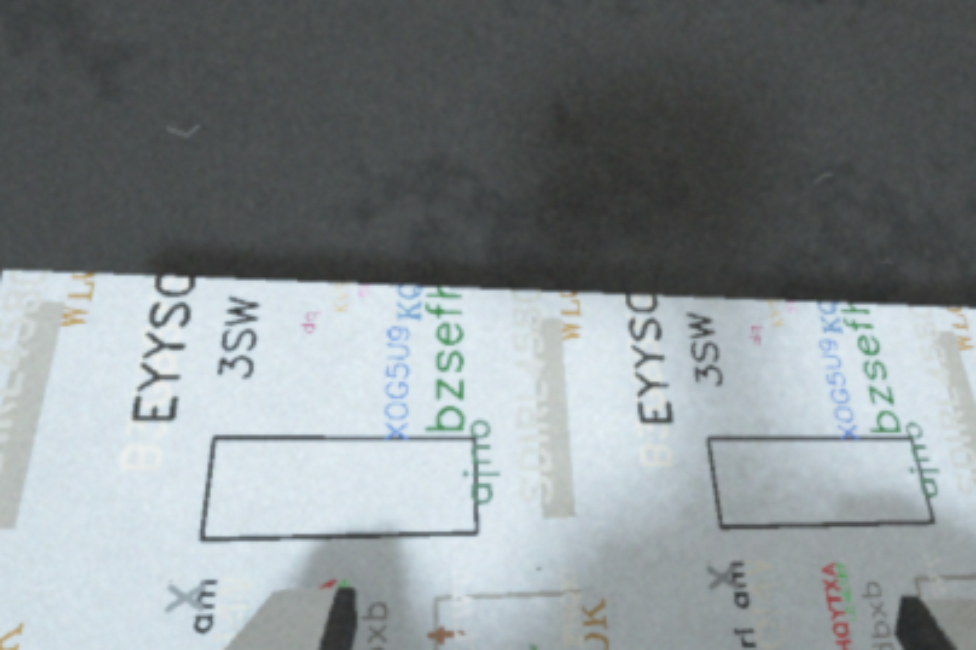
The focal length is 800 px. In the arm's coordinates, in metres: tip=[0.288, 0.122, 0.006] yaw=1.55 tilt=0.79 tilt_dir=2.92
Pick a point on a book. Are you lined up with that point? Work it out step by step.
Book: pixel (527, 537)
Going straight down, the gripper lands at: (582, 611)
Offset right in the image ≈ -0.007 m
Offset up in the image ≈ 0.009 m
Image right, in the arm's axes = (cos(yaw), sin(yaw)) = (cos(1.55), sin(1.55)) = (0.021, 1.000)
Image up, in the arm's axes = (-sin(yaw), cos(yaw)) = (-1.000, 0.021)
Move = offset right × image right + offset up × image up = -0.007 × (0.021, 1.000) + 0.009 × (-1.000, 0.021) = (-0.009, -0.007) m
New position = tip + move = (0.288, 0.122) + (-0.009, -0.007) = (0.279, 0.115) m
Length of the move = √((-0.009)² + (-0.007)²) = 0.011 m
Lined up (within 0.02 m)? 0.011 < 0.02, so yes
